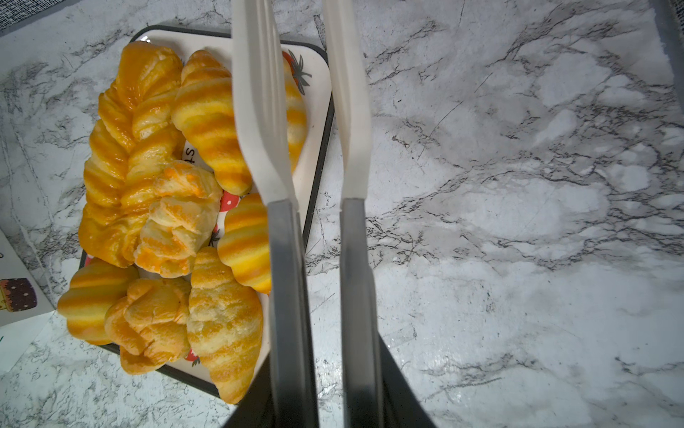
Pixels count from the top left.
The real-world distance between the spot at pixel 504,232 and the spot at pixel 408,373 is approximately 15.7 centimeters.
The Euclidean distance from the spot at pixel 456,156 to the spot at pixel 428,88 measures 6.9 centimeters.
Judging by eye, the spot at pixel 456,219 is 23.1 centimeters from the camera.
As the crow flies, the spot at pixel 532,265 to the spot at pixel 456,219 is 7.6 centimeters.
The photo places the spot at pixel 592,111 at a depth of 21.5 centimeters.
